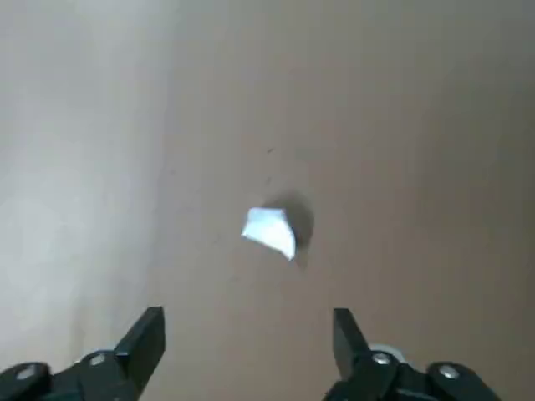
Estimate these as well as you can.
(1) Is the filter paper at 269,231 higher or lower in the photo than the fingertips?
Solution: higher
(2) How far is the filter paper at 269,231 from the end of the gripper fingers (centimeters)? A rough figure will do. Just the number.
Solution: 24
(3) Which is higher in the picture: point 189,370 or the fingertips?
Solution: the fingertips
